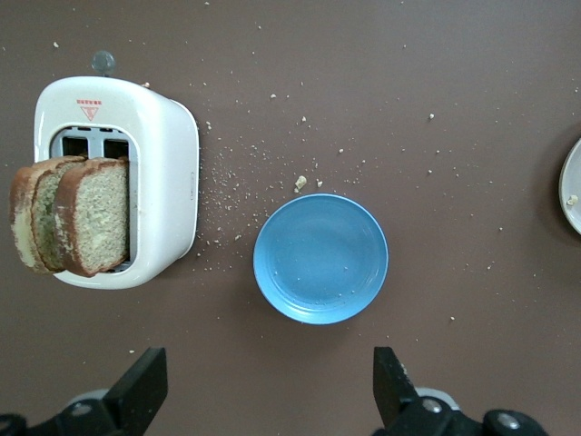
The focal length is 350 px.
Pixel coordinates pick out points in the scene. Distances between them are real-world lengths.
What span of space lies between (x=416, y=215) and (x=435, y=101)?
167 mm

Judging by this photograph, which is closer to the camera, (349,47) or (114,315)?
(349,47)

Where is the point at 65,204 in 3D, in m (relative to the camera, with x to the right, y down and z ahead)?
(-0.186, -0.014, 0.285)

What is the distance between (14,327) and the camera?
54.3cm

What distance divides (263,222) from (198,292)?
0.151 meters

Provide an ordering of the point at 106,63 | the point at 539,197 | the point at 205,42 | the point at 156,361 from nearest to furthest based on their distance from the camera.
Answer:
the point at 156,361, the point at 106,63, the point at 205,42, the point at 539,197

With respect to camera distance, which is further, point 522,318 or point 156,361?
point 522,318

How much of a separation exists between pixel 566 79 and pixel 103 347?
0.802 meters

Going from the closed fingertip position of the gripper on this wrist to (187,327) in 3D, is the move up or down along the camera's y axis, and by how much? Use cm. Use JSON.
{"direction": "down", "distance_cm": 10.4}

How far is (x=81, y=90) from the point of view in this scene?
0.339 m

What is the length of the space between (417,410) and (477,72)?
0.528m

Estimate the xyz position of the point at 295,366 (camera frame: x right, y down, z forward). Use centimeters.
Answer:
(0.3, 23.3, 56.6)

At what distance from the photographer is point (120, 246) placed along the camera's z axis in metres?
0.363

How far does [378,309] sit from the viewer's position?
55.2cm

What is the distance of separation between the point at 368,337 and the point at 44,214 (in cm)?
46.4

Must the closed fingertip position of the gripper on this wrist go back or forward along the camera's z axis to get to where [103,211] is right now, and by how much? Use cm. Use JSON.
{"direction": "forward", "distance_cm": 16.4}

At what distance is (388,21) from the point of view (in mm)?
484

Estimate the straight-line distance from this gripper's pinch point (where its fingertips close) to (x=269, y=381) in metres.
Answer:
0.451

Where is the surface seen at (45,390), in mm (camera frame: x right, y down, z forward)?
(-400, 271, 563)

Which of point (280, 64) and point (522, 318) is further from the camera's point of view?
point (522, 318)

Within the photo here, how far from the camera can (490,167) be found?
1.703ft

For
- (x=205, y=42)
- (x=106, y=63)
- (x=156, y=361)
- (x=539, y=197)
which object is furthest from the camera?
(x=539, y=197)

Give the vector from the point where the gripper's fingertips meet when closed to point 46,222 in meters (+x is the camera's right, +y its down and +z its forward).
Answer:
(-0.205, -0.062, 0.139)

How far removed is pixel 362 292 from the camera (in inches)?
20.95

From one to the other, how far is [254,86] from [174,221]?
0.728ft

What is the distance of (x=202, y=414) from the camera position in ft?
1.895

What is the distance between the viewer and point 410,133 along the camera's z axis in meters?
0.509
